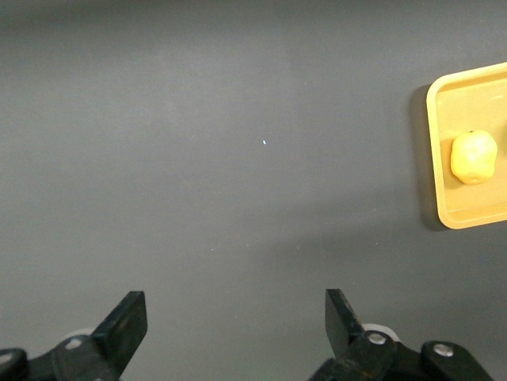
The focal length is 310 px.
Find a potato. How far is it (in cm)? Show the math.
Location: (474, 156)
Edges: (473, 131), (473, 184)
Span in pixels = 184 - 131 = 53 px
Actual span: about 8.9 cm
Distance = focal length * actual span / span in pixels = 310 * 8.9 / 53 = 52.1 cm
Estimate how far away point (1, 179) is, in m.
0.556
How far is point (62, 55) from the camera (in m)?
0.519
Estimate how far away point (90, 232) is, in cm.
57.3
